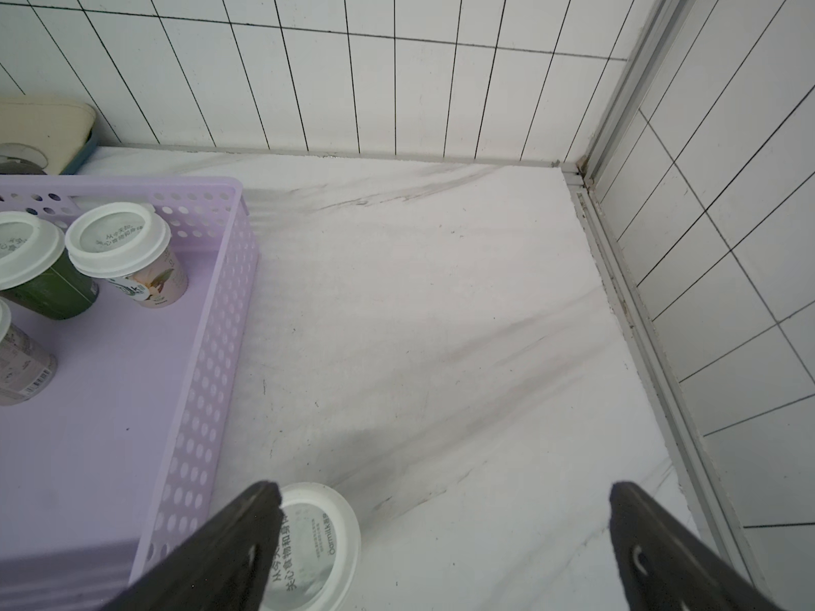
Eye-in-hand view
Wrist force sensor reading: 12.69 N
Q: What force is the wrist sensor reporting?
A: 12.69 N
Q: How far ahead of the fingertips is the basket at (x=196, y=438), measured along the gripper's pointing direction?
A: 12 cm
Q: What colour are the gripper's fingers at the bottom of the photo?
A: Black
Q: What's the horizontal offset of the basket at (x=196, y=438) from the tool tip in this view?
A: Left: 18 cm
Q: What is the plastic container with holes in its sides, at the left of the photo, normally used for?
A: Holding and organising small items
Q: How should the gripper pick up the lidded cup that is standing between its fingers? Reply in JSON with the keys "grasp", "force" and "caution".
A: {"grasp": "close the fingers on opposite sides of the cup", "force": "gentle", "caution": "keep it upright and avoid crushing it or popping off the lid"}
